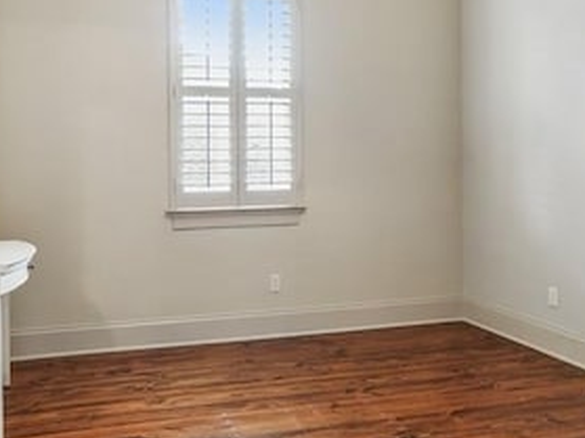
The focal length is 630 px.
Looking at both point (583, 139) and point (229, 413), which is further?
point (583, 139)

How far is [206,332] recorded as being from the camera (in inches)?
158

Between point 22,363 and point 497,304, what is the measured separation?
300 centimetres

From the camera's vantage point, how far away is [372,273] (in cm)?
446

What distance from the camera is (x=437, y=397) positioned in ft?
11.0

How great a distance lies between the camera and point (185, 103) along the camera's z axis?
3.77 m

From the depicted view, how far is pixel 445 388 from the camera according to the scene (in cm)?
348

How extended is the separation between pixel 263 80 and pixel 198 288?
53.9 inches

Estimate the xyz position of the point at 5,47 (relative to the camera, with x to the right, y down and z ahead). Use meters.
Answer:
(-1.64, -0.97, 3.33)

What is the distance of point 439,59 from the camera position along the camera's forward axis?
14.8 feet

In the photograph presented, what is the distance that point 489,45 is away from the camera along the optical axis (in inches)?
170

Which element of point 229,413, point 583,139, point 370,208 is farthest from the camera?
point 370,208

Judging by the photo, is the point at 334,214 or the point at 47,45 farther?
the point at 334,214

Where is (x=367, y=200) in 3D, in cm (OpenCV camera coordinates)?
(49, -14, 439)

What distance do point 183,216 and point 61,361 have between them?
108cm

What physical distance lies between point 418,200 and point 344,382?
156cm

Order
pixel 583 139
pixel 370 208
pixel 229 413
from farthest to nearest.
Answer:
pixel 370 208 → pixel 583 139 → pixel 229 413

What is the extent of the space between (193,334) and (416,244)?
167 centimetres

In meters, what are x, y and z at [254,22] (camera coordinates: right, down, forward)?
(-0.24, -1.26, 3.90)

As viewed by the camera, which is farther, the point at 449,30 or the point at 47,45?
the point at 449,30

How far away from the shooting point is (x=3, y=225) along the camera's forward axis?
11.3ft

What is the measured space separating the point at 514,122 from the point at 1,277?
320 cm

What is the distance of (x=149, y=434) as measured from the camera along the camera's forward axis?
9.16 ft
